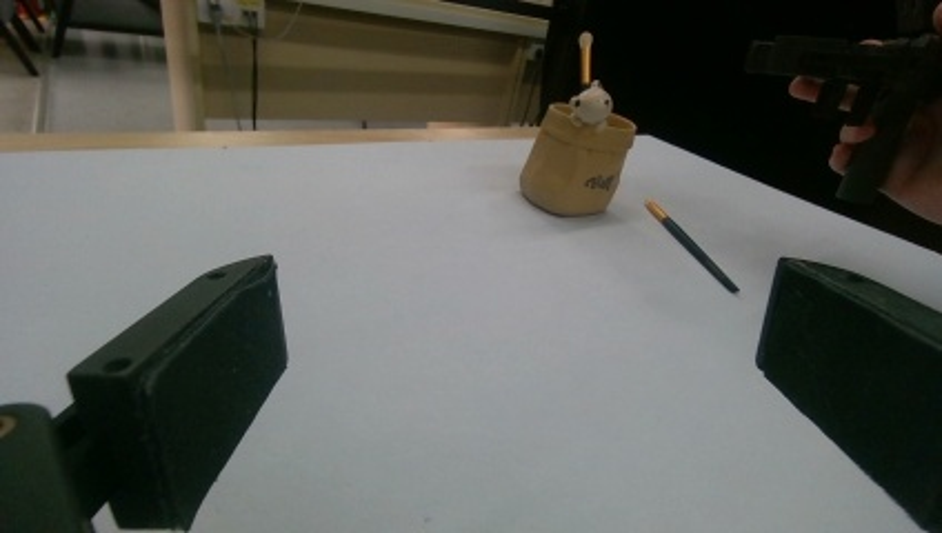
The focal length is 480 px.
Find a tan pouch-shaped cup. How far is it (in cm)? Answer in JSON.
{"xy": [569, 176], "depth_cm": 38.3}
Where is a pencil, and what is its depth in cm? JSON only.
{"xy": [652, 205], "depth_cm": 45.2}
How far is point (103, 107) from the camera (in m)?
2.245
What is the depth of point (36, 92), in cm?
226.5
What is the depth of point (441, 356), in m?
0.232
